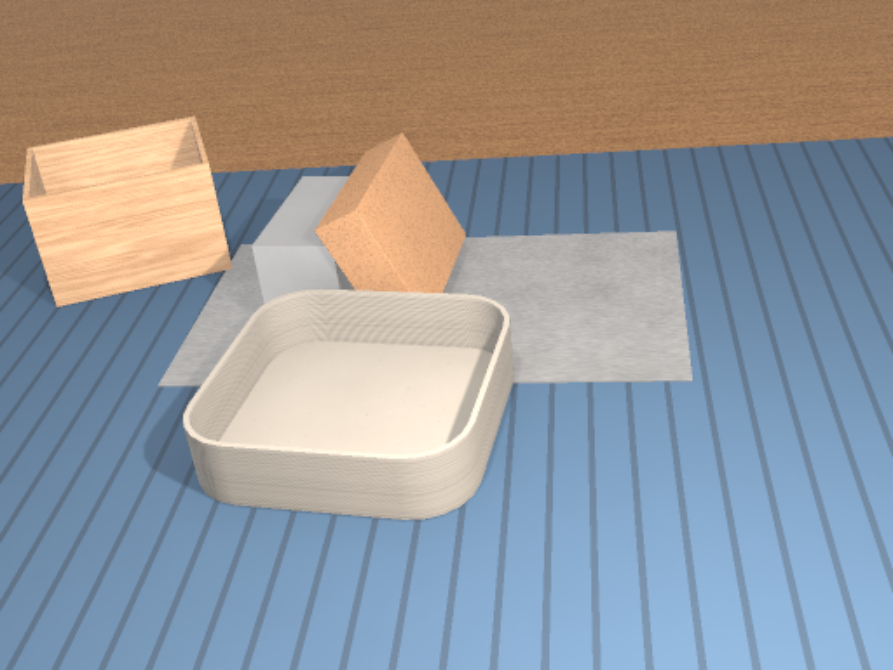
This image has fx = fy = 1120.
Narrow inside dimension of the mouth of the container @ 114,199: 12.6cm
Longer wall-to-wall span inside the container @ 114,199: 15.5cm
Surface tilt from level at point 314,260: 90°
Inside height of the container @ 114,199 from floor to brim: 10.4cm
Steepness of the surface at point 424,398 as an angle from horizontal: 0°
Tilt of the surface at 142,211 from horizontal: 90°
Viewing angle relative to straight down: 58°
